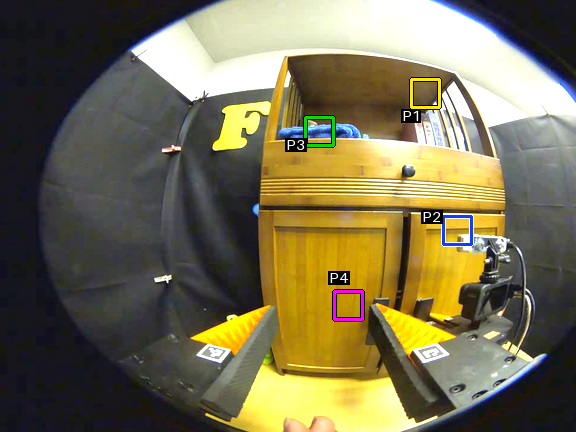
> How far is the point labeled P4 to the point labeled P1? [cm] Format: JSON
{"estimate_cm": 90.3}
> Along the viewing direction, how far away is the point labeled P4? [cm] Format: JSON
{"estimate_cm": 34.1}
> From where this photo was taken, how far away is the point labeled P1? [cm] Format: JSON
{"estimate_cm": 47.8}
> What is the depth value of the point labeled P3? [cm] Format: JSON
{"estimate_cm": 40.7}
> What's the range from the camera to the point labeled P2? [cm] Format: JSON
{"estimate_cm": 27.8}
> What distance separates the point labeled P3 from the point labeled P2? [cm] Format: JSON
{"estimate_cm": 39.9}
